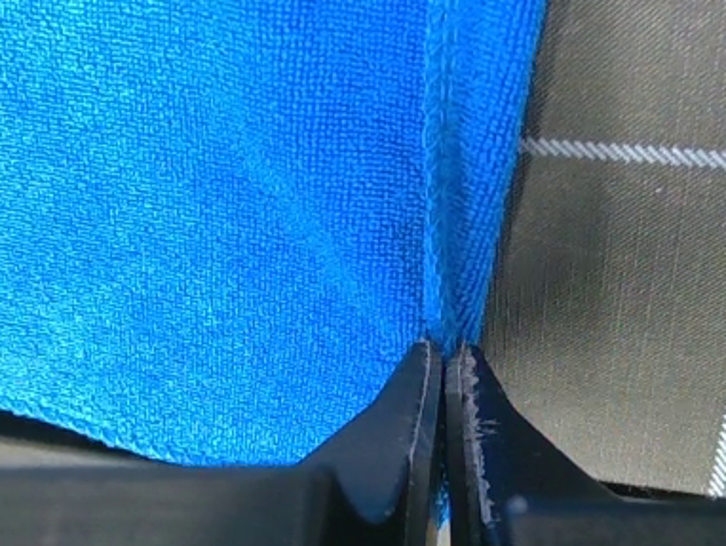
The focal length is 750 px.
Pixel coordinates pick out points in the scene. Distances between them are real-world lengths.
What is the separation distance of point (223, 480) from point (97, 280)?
0.459ft

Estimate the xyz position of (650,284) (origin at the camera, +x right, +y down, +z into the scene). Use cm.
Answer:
(5.3, 0.2, 13.1)

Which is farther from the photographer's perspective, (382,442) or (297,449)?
(297,449)

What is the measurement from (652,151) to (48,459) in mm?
165

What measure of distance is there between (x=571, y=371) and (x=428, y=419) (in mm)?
53

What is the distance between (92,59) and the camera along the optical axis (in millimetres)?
146

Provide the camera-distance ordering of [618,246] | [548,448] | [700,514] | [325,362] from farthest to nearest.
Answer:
[325,362], [618,246], [548,448], [700,514]

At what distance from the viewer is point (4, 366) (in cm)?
18.3

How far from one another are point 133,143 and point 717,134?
0.108m

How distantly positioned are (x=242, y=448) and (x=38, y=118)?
0.261 feet

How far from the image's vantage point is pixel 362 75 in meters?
0.130

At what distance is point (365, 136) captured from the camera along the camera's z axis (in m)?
0.134

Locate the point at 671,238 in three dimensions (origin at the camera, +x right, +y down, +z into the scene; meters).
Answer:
(0.055, -0.006, 0.127)

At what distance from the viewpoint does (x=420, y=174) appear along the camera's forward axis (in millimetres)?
133

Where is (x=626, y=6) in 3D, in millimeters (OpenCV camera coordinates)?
(42, -43, 115)

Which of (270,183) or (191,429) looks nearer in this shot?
(270,183)

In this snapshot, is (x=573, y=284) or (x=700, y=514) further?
(x=573, y=284)

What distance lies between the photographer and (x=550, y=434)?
151mm

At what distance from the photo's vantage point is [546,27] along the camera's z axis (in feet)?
0.395

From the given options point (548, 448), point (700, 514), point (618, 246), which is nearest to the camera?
point (700, 514)

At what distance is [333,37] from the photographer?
5.06 inches

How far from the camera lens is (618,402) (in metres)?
0.143
